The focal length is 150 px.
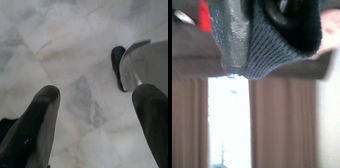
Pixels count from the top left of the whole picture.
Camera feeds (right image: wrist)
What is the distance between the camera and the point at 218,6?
85 millimetres

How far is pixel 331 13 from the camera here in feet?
3.583

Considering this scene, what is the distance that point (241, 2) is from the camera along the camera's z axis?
0.254ft

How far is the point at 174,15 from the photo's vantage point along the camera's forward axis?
104.7 cm

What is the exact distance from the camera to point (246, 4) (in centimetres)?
7.8
